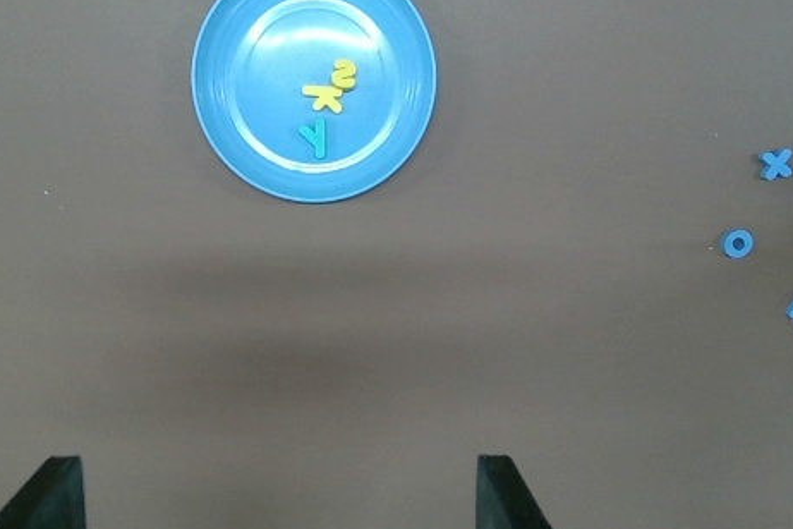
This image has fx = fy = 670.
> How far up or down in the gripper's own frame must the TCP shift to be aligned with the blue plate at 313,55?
16.2 cm up.
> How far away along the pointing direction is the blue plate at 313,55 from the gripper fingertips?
40.1 cm.
